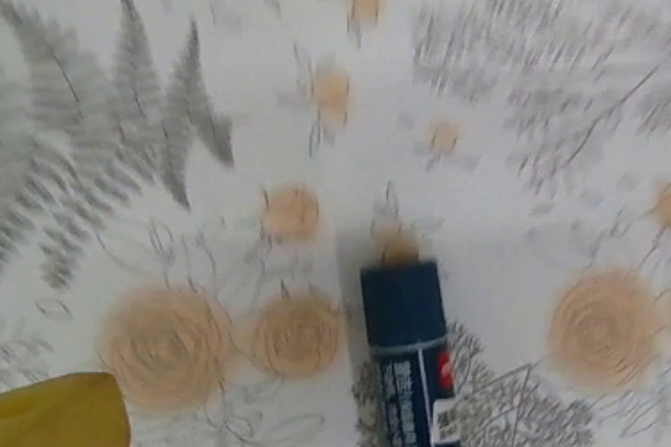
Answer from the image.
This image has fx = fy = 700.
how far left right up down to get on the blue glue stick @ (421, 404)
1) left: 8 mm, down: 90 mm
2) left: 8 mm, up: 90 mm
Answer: 1
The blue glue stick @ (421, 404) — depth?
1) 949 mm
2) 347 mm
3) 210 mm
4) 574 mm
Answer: 3
